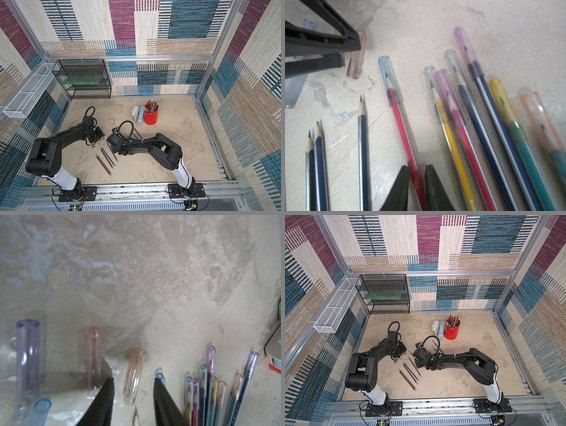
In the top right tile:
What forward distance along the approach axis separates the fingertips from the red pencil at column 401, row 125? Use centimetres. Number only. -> 2.5
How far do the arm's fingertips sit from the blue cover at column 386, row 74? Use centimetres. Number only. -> 8.9
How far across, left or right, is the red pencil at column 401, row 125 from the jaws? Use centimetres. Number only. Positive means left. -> 1.4
